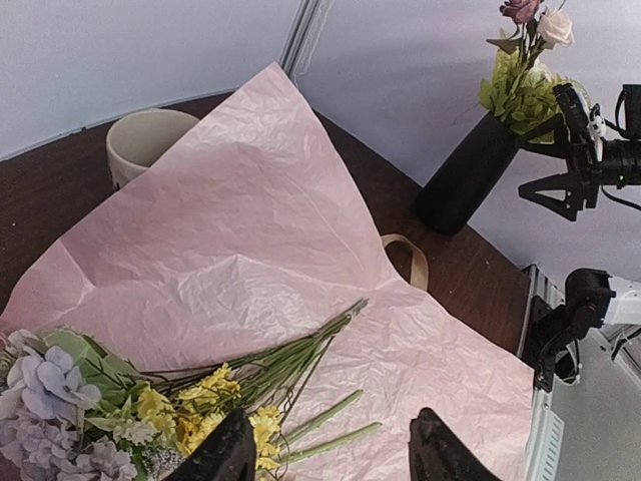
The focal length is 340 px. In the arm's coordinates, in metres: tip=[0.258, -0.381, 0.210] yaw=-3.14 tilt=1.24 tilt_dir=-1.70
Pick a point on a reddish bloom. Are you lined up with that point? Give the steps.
Reddish bloom: pixel (515, 12)
Spot straight below the gripper: (244, 478)
Error right in the picture ≈ 0.170 m
Error up in the picture ≈ 0.379 m
Picture right, in the arm's axes = (cos(yaw), sin(yaw)) = (cos(-3.14), sin(-3.14)) = (-1.000, -0.002)
Picture up, in the arm's axes = (-sin(yaw), cos(yaw)) = (0.002, -1.000)
Move = error right × picture right + error up × picture up = 0.170 × (-1.000, -0.002) + 0.379 × (0.002, -1.000) = (-0.169, -0.379) m
Goal = tip + move = (0.258, -0.381) + (-0.169, -0.379) = (0.089, -0.760) m
Distance to move = √((-0.169)² + (-0.379)²) = 0.415 m
Lined up (within 0.02 m)? 0.415 ≥ 0.02, so no
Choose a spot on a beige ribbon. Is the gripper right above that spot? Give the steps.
Beige ribbon: pixel (419, 271)
Spot straight below the gripper: (244, 478)
Error right in the picture ≈ 0.202 m
Error up in the picture ≈ 0.282 m
Picture right, in the arm's axes = (cos(yaw), sin(yaw)) = (cos(-3.14), sin(-3.14)) = (-1.000, -0.002)
Picture up, in the arm's axes = (-sin(yaw), cos(yaw)) = (0.002, -1.000)
Move = error right × picture right + error up × picture up = 0.202 × (-1.000, -0.002) + 0.282 × (0.002, -1.000) = (-0.201, -0.282) m
Goal = tip + move = (0.258, -0.381) + (-0.201, -0.282) = (0.057, -0.663) m
Distance to move = √((-0.201)² + (-0.282)²) = 0.346 m
Lined up (within 0.02 m)? 0.346 ≥ 0.02, so no
